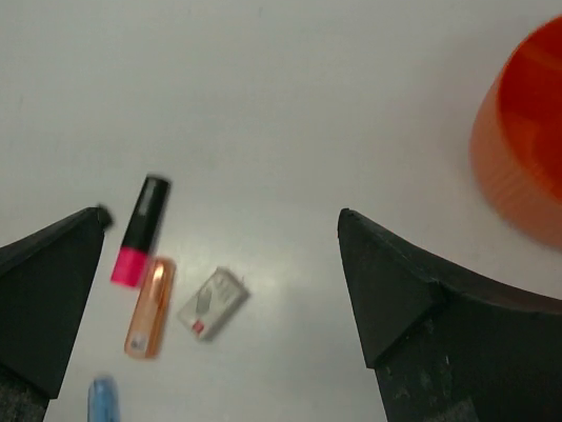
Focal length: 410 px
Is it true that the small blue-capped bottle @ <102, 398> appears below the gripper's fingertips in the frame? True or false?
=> True
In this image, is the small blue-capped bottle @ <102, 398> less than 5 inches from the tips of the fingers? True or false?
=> False
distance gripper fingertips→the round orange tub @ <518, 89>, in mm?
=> ~246 millimeters
